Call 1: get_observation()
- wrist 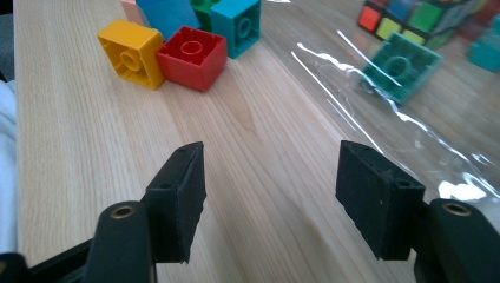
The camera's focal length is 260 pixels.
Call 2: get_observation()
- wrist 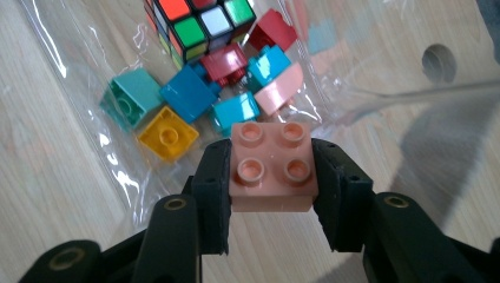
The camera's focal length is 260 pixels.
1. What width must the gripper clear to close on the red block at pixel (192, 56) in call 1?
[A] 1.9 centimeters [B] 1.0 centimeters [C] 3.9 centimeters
[C]
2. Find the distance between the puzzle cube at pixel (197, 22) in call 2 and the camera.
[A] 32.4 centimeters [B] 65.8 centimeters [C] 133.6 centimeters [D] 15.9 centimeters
[D]
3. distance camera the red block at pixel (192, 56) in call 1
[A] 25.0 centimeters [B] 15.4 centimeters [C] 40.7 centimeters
[B]
